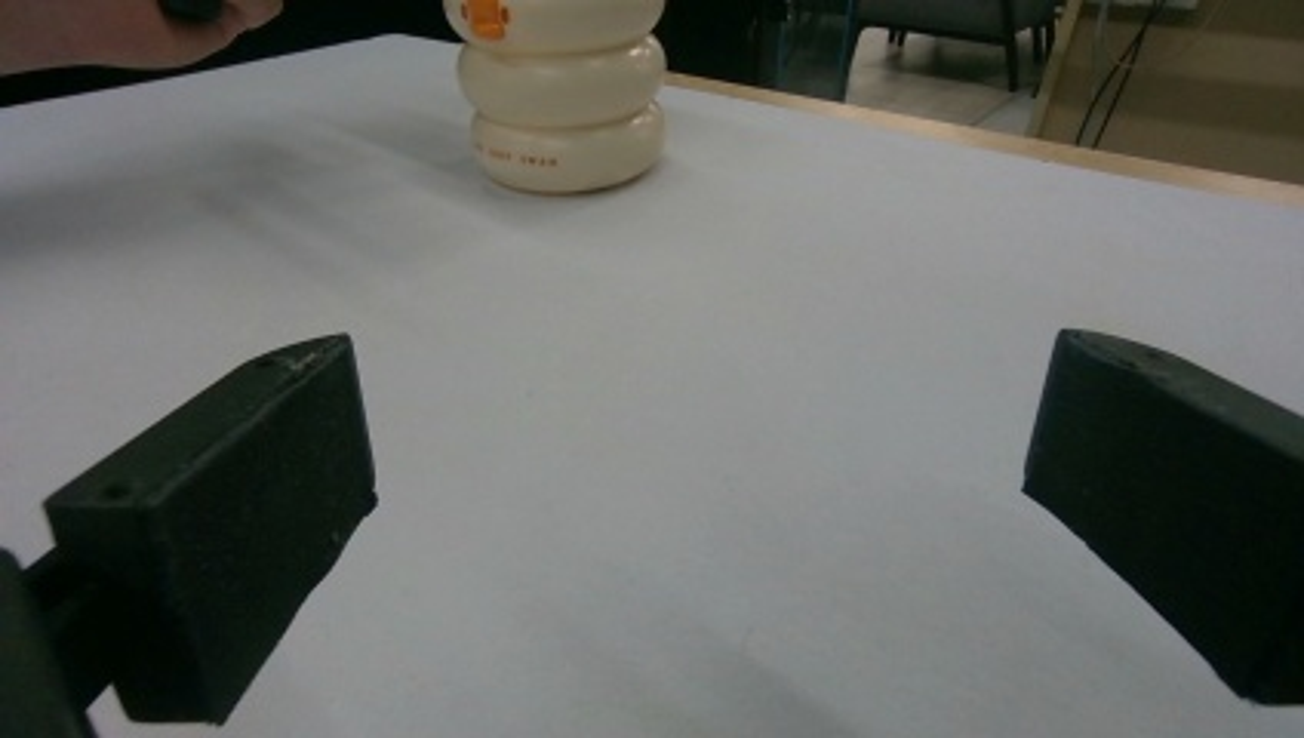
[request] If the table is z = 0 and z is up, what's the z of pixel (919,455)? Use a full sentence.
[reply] Relative to the table, the height of pixel (919,455) is 0.0 inches.
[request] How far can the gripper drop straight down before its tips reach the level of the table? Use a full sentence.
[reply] The fingertips are 2.3 inches off the table.
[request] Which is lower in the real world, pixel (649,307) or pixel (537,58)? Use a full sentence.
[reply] Of pixel (649,307) and pixel (537,58), pixel (649,307) is lower.
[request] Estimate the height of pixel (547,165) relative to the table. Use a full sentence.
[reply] Pixel (547,165) is 0.7 inches above the table.
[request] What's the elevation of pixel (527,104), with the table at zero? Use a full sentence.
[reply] Pixel (527,104) is 1.8 inches above the table.
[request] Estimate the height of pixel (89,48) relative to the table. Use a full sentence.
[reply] Relative to the table, the height of pixel (89,48) is 2.8 inches.
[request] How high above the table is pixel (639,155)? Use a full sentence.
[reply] Measured up from the table, pixel (639,155) is at 0.6 inches.
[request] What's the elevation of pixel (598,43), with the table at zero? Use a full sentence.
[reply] Relative to the table, the height of pixel (598,43) is 2.7 inches.
